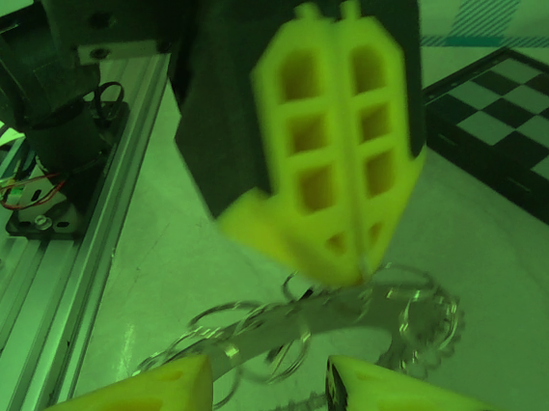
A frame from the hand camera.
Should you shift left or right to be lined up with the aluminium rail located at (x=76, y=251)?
left
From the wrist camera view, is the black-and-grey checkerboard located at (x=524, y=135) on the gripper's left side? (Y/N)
N
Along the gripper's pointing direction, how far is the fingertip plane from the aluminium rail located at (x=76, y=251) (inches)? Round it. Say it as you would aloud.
nine inches
